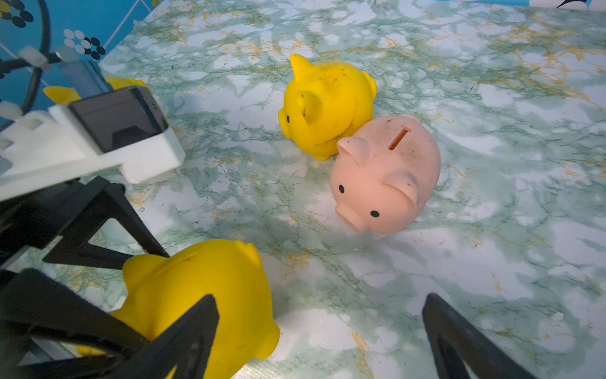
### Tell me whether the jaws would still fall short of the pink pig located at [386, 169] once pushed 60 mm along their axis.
Yes.

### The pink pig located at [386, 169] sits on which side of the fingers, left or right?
Right.

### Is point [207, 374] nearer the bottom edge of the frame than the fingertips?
Yes.

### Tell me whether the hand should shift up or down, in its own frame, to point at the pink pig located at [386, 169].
Up.

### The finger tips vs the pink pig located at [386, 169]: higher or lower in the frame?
Lower.

